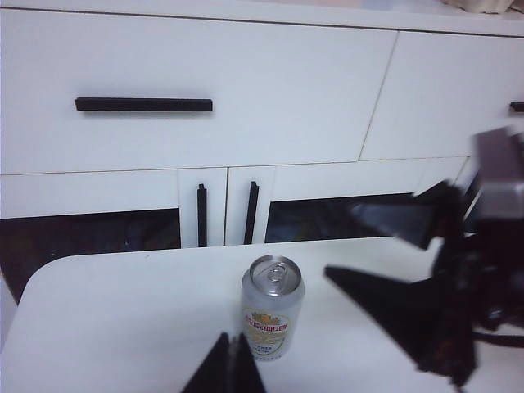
Operator: Please check if the can located at x=272, y=306's width goes beyond 10 cm.
Robot: No
Operator: Calculate the distance from the table located at x=124, y=311 to the can located at x=272, y=306. A rough figure will do. Tell me briefly.
Robot: Straight line: 21 cm.
Operator: Given the table located at x=124, y=311 and the can located at x=272, y=306, return the one farther from the camera. Answer in a sentence.
Robot: The table is more distant.
